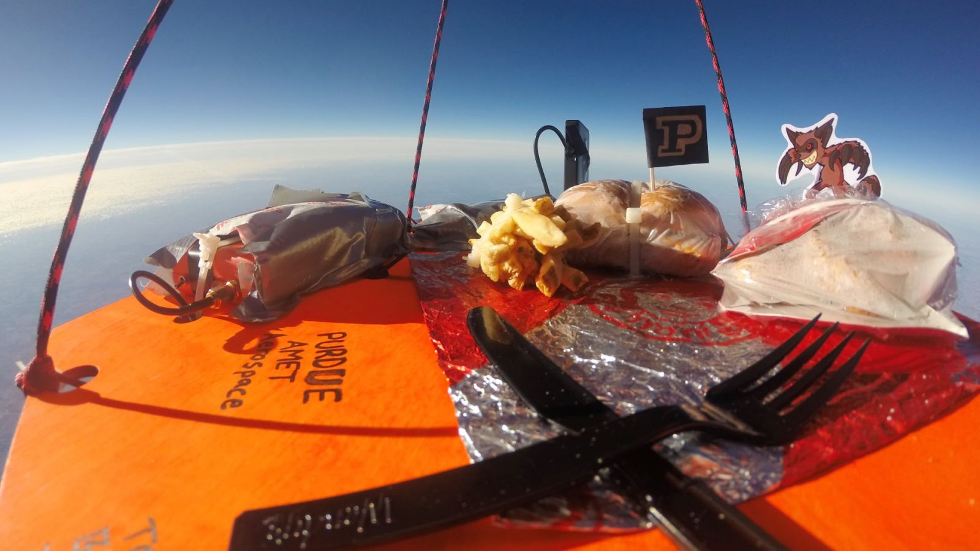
(1) To pick up the pile of french fries, how wide is it across (mm)? A rough figure will do. Digits only.
Solution: 65
(2) How long do you think the hamburger in plastic bag is (mm)? A rough figure will do. Digits only.
Solution: 99
(3) Next, the distance between the pile of french fries @ x=530, y=245 and the plastic bag of food @ x=288, y=250. Use mm. A rough figure will do. Digits only.
Solution: 131
(4) How far off is the plastic bag of food @ x=288, y=250 from whoever took this picture (mm)? A rough figure will do. Digits only.
Solution: 275
(5) Checking: how far is the pile of french fries from my camera right now (mm)? A rough figure will do. Digits only.
Solution: 279
